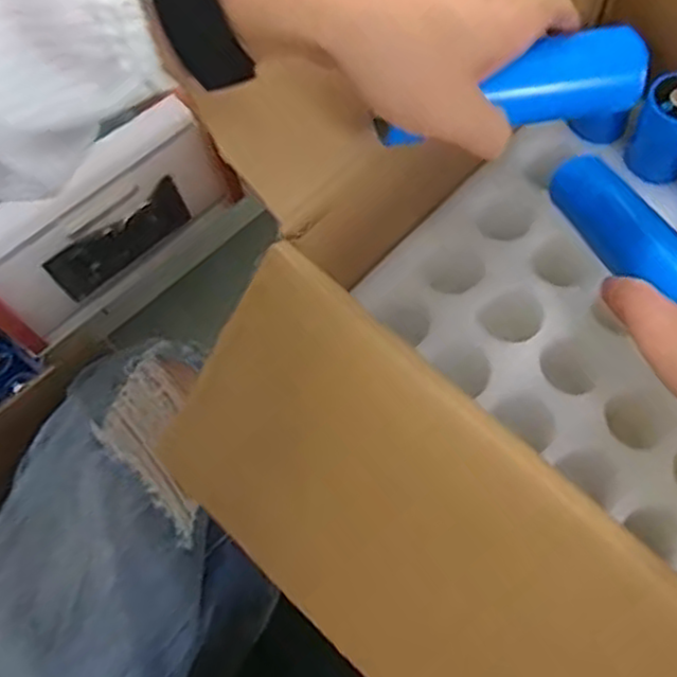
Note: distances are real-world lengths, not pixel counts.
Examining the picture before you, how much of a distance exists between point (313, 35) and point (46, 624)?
0.464m

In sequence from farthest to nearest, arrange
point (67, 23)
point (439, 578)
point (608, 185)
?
1. point (608, 185)
2. point (439, 578)
3. point (67, 23)

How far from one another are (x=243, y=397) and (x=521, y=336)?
179mm

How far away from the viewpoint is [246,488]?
37.1 centimetres

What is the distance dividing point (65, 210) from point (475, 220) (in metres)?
0.258

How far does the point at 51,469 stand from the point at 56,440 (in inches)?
1.05

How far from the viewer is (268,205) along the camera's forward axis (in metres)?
0.362

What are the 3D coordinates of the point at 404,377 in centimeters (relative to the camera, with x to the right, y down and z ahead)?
(3.0, 1.8, 34.2)

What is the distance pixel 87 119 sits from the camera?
284mm

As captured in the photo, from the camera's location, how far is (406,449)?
0.339 meters

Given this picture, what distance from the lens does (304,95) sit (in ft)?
1.126

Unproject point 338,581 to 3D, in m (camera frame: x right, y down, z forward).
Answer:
(0.001, 0.108, 0.341)

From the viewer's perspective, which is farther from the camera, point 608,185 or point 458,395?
point 608,185

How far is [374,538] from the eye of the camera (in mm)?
340

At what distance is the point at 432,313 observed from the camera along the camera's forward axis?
1.516 feet

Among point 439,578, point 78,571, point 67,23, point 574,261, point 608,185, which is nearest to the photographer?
point 67,23

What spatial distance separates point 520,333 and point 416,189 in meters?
0.108

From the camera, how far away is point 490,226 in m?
0.479

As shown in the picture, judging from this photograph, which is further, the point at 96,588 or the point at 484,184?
the point at 96,588

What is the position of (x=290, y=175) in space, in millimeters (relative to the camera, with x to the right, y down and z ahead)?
(-22, -77, 358)

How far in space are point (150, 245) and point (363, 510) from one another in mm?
309

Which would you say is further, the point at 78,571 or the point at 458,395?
the point at 78,571

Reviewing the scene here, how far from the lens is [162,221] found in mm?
562
